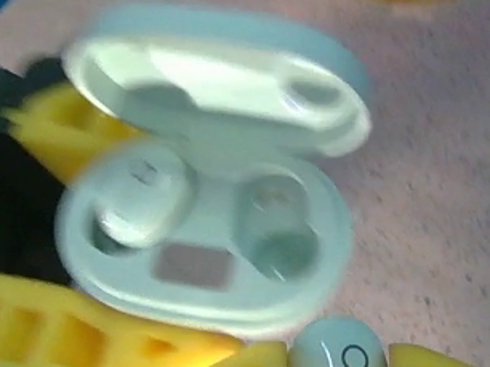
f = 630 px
Perspective aside, which is smaller, the earbud at (143, 196) or the case lid at (210, 76)?
The earbud
To get to the earbud at (143, 196), must the charging case at (245, 95) move right or left in the picture?
Left
Going by the picture alone, is the earbud at (143, 196) up or down from the charging case at (245, 95)? One word.
Down
quick one: in the image, would the earbud at (143, 196) go down or up to get to the case lid at (210, 76)?
Up
